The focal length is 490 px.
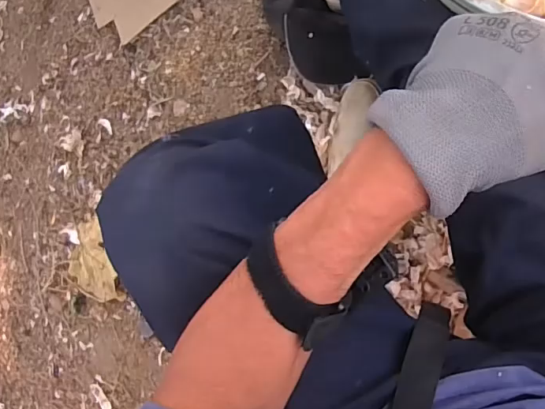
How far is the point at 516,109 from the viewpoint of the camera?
0.201 metres

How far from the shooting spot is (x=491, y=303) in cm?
36.4

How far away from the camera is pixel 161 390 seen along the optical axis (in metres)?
0.290

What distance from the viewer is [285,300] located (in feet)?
0.842

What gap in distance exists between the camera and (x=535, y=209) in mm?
322

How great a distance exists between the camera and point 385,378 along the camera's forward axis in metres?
0.360

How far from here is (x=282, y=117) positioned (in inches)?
22.60

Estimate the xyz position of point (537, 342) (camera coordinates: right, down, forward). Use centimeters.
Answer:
(21.5, 11.2, 34.4)

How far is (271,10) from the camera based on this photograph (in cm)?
72.0

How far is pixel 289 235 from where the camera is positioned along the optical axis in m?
0.262
